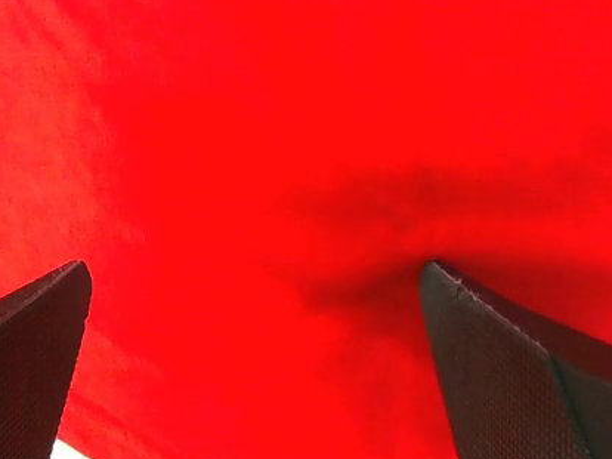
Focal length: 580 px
What is the projected distance from the fingertips to the red cloth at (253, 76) along the approach direction (cm)? Return JSON.
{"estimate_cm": 4.3}
